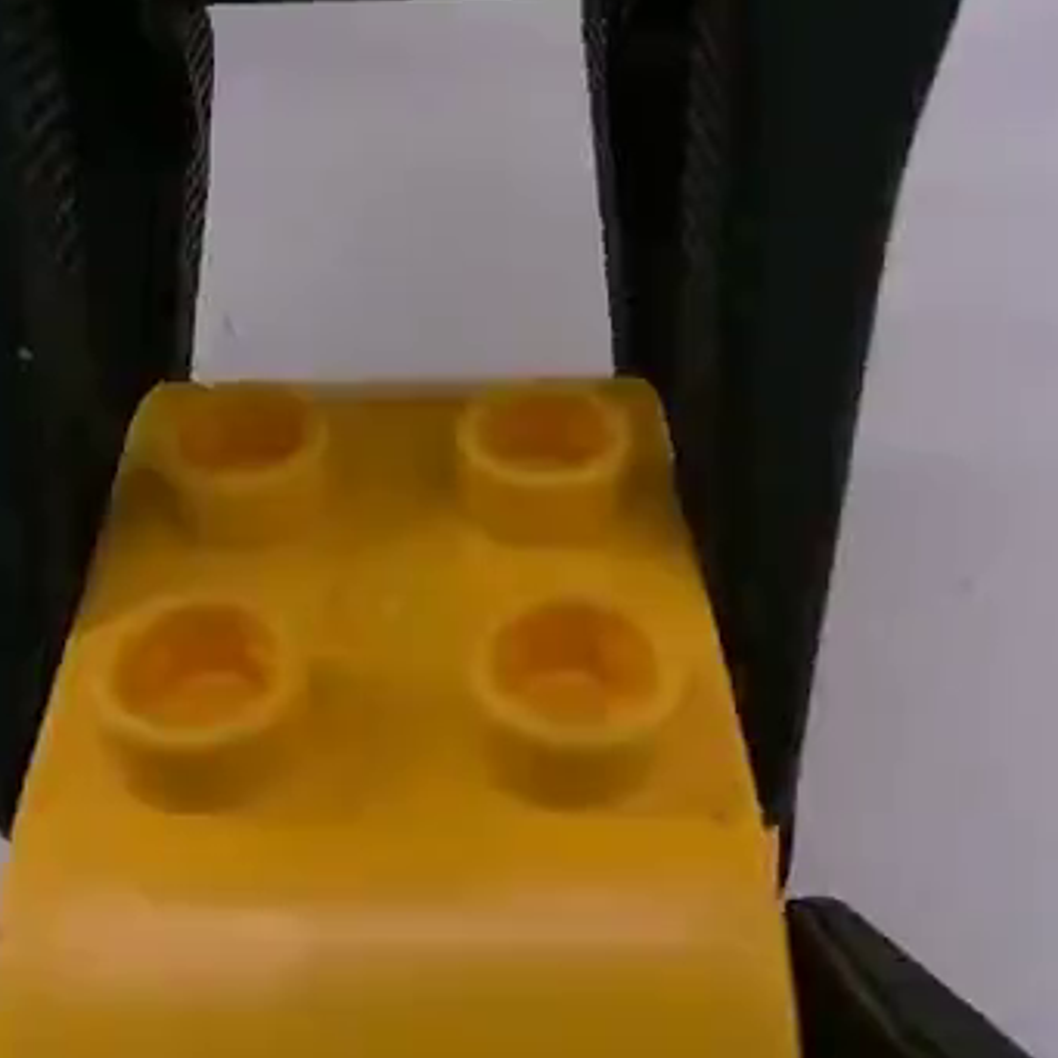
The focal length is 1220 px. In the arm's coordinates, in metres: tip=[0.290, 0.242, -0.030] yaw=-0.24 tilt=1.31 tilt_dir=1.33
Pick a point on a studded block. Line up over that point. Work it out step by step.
Studded block: at (386, 594)
Spot straight below the gripper: (425, 975)
Error right in the picture ≈ -0.003 m
Error up in the picture ≈ -0.002 m
Picture right, in the arm's axes = (cos(yaw), sin(yaw)) = (cos(-0.24), sin(-0.24)) = (0.971, -0.238)
Picture up, in the arm's axes = (-sin(yaw), cos(yaw)) = (0.238, 0.971)
Move = error right * picture right + error up * picture up = -0.003 * (0.971, -0.238) + (-0.002) * (0.238, 0.971) = (-0.003, -0.001) m
Goal = tip + move = (0.290, 0.242) + (-0.003, -0.001) = (0.287, 0.241) m
Distance to move = sqrt((-0.003)^2 + (-0.001)^2) = 0.003 m
Already lined up (within 0.02 m)? 0.003 < 0.02, so yes
